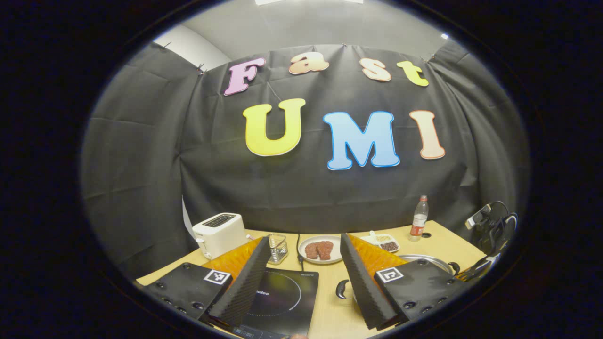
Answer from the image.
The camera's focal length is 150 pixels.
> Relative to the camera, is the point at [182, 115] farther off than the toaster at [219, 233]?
Yes
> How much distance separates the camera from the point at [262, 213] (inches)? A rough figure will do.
31
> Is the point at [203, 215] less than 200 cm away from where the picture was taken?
Yes
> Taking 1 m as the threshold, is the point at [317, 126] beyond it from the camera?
No
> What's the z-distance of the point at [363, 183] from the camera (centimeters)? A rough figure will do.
71
